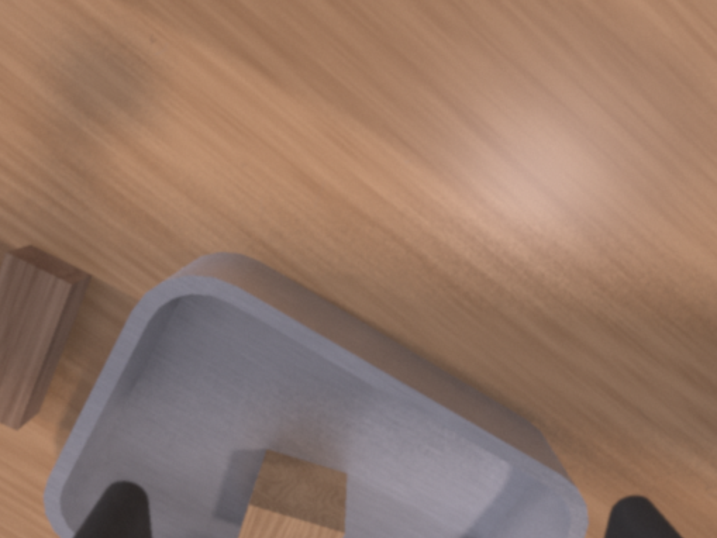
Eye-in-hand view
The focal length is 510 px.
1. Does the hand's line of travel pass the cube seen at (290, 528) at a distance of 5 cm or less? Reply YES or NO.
NO
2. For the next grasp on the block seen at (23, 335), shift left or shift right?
left
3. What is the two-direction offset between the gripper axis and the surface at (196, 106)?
6.9 cm left, 8.8 cm up
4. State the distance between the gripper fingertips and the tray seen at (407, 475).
17.7 cm
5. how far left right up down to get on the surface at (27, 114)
14.3 cm left, 8.5 cm up
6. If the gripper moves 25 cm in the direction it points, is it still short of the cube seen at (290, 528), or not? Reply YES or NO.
NO
